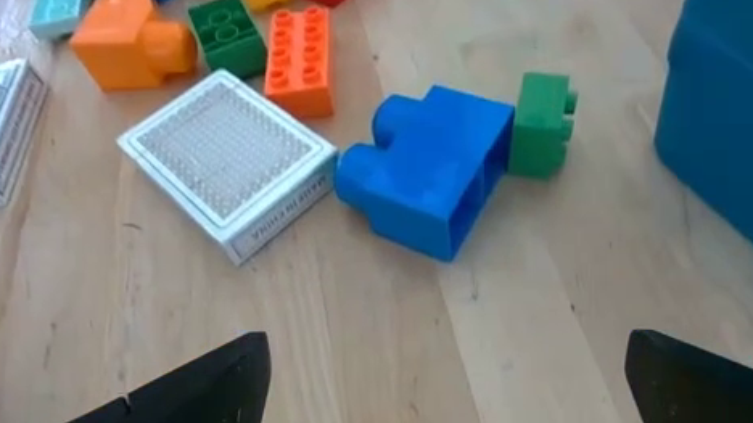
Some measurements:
Quick one: lateral offset from the jaws to the orange brick at (298, 52)? Round it. -> Left by 0.06 m.
The blue brick at (423, 172): still ahead of the fingertips after they advance 0.07 m in the direction they face? (Y/N) -> Y.
Relative to the claw's center line in the wrist camera, how far up or down is the orange brick at (298, 52)? Round it. -> Up by 0.06 m.
How far in the gripper's pointing direction does the orange brick at (298, 52) lie beyond the fingertips? Round it. -> ~0.19 m.
The blue brick at (423, 172): does the gripper go up or down in its camera picture to point straight at it? -> Up.
